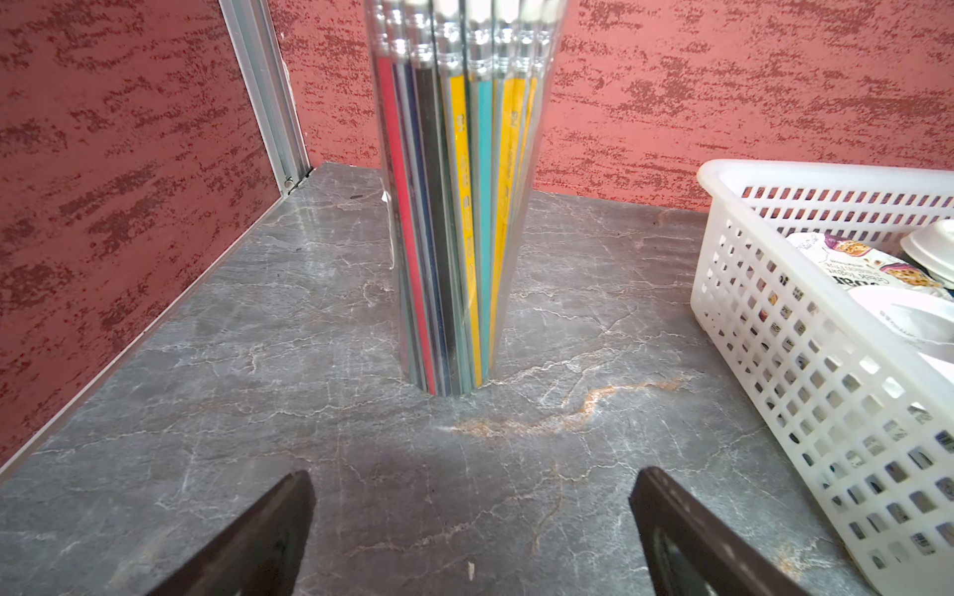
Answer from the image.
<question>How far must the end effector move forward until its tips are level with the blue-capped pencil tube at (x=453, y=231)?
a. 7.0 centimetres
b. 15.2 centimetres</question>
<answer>a. 7.0 centimetres</answer>
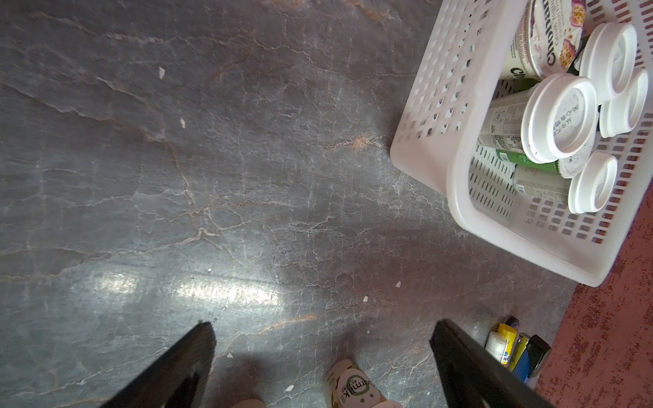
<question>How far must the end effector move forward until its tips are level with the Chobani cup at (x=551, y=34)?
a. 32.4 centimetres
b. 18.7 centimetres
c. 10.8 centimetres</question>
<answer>b. 18.7 centimetres</answer>
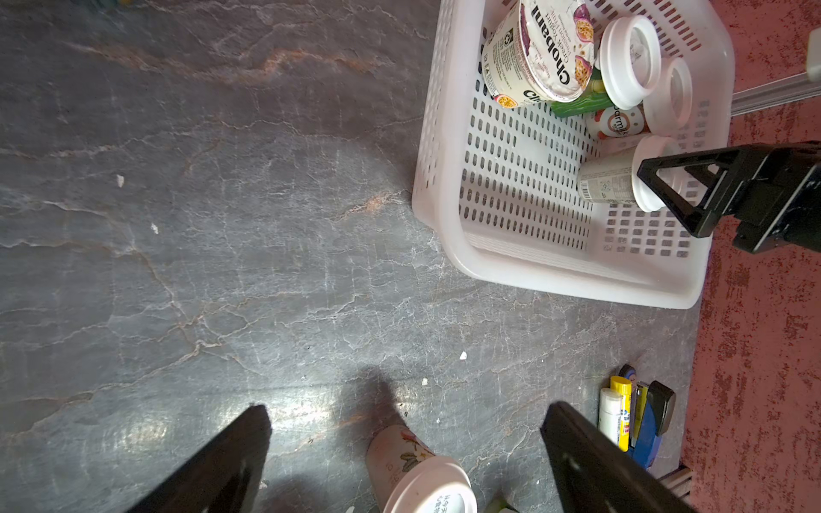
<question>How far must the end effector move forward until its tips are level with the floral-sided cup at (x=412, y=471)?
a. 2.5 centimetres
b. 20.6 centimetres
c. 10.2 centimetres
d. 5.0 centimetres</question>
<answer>d. 5.0 centimetres</answer>
